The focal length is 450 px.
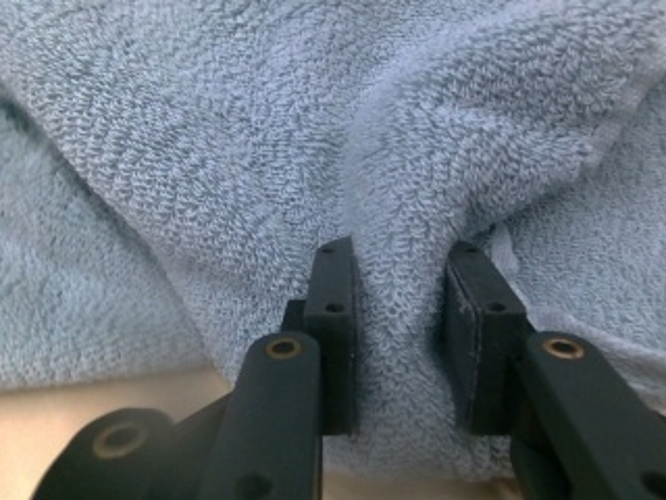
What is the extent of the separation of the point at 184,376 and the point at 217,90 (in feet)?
0.236

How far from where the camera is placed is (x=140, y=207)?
0.098 metres

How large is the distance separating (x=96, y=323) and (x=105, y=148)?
1.63 inches

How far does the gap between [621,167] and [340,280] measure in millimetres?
88

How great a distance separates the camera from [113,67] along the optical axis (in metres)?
0.105

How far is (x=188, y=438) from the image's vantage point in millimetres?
63

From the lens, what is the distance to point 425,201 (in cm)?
9.0

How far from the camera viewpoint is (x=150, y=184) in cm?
10.0

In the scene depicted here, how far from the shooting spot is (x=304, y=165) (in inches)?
4.37

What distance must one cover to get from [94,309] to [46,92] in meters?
0.050

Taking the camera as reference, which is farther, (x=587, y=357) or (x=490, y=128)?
(x=490, y=128)

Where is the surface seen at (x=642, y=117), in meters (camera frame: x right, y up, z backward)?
(0.086, 0.037, -0.121)

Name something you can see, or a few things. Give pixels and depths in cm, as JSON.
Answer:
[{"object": "towel", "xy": [227, 126], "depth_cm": 11.1}]

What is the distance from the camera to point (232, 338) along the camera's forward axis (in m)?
0.103

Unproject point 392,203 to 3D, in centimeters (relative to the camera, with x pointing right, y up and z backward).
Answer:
(1.2, 1.0, -9.2)

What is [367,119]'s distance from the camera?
0.108 metres

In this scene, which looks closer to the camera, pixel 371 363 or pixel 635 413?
pixel 635 413

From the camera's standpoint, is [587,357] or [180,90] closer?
[587,357]
